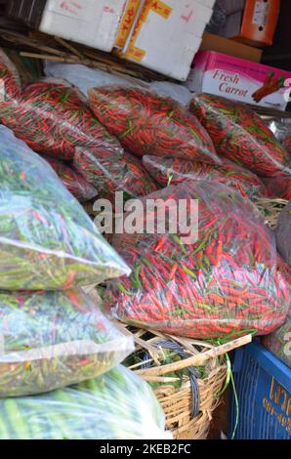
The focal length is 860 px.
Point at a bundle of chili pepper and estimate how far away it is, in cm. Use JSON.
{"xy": [151, 124], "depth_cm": 299.2}
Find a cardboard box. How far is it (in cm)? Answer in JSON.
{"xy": [230, 48], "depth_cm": 372.6}
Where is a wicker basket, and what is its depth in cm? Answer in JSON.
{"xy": [186, 376], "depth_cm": 246.4}
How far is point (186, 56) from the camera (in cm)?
339.6
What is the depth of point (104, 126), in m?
3.04
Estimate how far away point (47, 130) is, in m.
2.93
